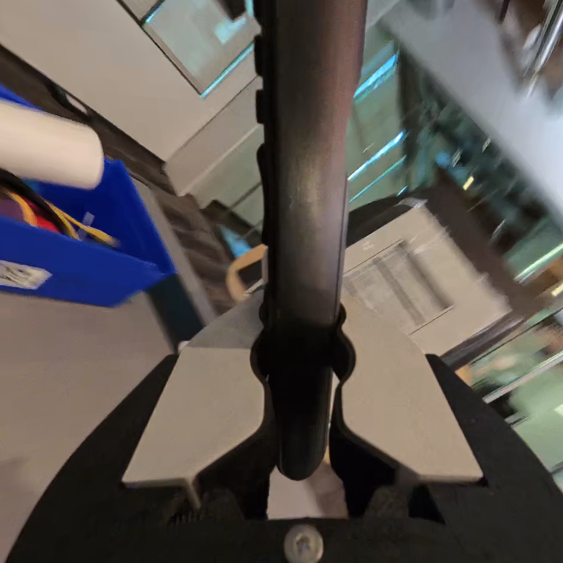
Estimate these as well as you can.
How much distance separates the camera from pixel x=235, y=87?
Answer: It's roughly 337.4 cm from the lens.
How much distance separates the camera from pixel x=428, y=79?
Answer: It's roughly 353.5 cm from the lens.
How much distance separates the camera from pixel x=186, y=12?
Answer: It's roughly 276.5 cm from the lens.
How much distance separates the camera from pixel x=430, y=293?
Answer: It's roughly 46.3 cm from the lens.
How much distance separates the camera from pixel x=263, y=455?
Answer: It's roughly 7.0 cm from the lens.
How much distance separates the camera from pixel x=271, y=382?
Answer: It's roughly 10.3 cm from the lens.
